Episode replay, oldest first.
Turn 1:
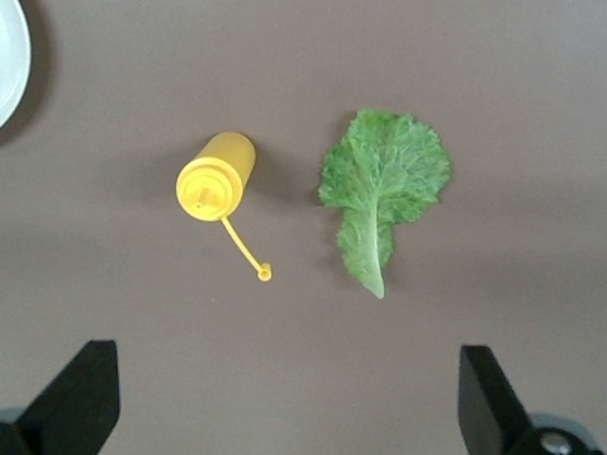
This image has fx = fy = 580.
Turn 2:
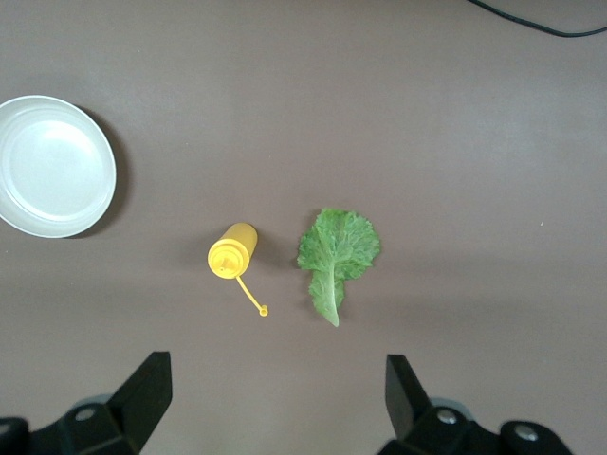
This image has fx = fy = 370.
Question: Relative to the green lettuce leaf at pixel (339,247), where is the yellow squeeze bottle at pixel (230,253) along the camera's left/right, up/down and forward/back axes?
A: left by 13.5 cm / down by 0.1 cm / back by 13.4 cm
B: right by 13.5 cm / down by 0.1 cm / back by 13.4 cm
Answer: A

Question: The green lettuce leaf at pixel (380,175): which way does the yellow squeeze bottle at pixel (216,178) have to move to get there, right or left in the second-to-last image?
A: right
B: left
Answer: A

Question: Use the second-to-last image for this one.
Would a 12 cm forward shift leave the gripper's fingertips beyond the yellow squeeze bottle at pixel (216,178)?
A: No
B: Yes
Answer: A

